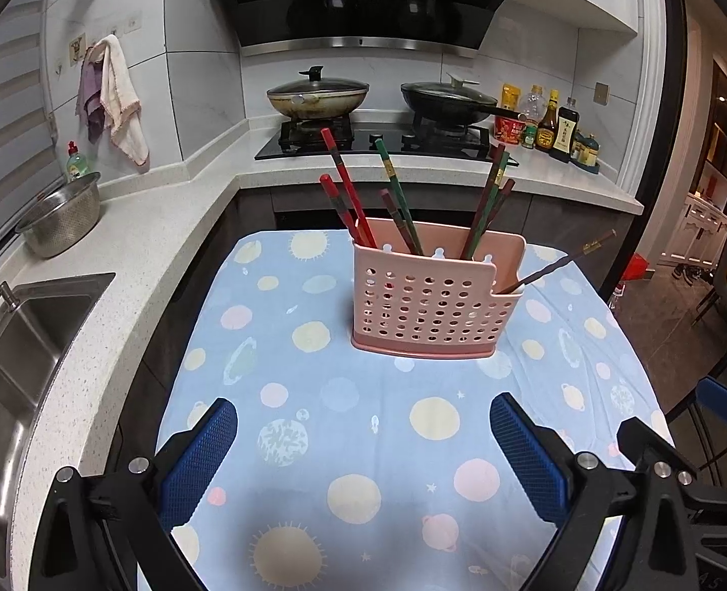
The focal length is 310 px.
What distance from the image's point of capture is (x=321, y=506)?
0.23 metres

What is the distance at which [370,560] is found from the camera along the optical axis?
7.77 inches

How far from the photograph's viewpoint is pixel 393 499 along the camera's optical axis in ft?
0.80

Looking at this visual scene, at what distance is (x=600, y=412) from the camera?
0.968ft

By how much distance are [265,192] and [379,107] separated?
69.5 cm

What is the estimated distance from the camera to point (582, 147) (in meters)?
0.89

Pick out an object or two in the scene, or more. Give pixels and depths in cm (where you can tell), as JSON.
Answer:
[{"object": "steel sink", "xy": [7, 373]}, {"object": "blue dotted tablecloth", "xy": [284, 373], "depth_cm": 34.1}, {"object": "colander", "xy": [62, 221]}, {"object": "pink perforated utensil holder", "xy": [431, 307], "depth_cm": 31.6}]

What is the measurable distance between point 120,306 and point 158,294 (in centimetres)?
6.2

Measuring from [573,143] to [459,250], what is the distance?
111.3 centimetres

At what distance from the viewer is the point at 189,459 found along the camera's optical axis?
0.07m

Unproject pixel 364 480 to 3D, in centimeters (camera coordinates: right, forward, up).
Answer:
(0.1, 25.6, -17.4)

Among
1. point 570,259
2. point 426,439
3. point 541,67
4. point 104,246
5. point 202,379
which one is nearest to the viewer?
point 570,259

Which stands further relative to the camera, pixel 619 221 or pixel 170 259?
pixel 619 221

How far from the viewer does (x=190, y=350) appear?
35.9 cm

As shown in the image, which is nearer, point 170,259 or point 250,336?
point 250,336

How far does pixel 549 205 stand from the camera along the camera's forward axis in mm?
777

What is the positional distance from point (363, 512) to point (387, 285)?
0.22 meters

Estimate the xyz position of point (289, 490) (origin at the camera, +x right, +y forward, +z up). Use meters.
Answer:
(-0.070, 0.243, -0.182)
